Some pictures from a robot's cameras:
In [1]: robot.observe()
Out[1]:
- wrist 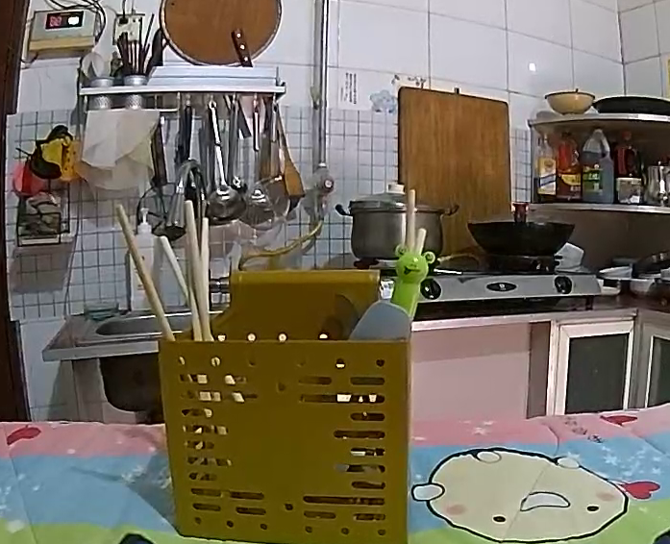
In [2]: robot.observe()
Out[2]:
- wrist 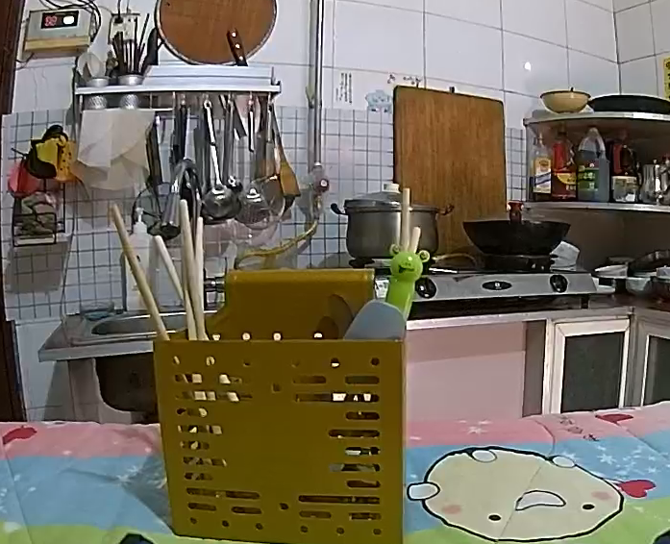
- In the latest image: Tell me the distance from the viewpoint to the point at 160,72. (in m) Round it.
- 1.6 meters
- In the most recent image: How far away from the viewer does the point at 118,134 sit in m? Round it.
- 1.5 meters
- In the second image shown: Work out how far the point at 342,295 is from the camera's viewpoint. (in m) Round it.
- 0.4 meters
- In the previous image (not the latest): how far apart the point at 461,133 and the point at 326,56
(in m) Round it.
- 0.5 meters
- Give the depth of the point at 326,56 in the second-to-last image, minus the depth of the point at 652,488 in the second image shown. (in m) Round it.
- 1.4 meters
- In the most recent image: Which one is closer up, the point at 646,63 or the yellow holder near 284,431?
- the yellow holder near 284,431
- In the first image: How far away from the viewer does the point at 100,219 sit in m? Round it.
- 1.6 meters
